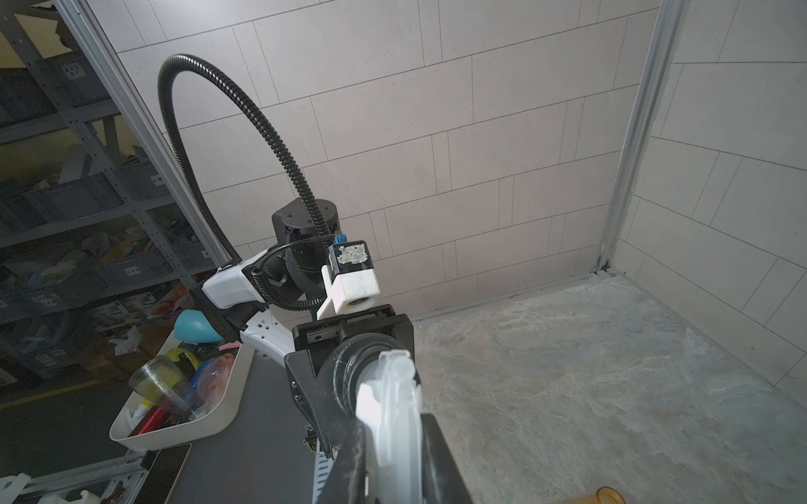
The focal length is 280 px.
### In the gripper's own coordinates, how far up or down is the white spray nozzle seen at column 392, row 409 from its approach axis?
1.3 centimetres up

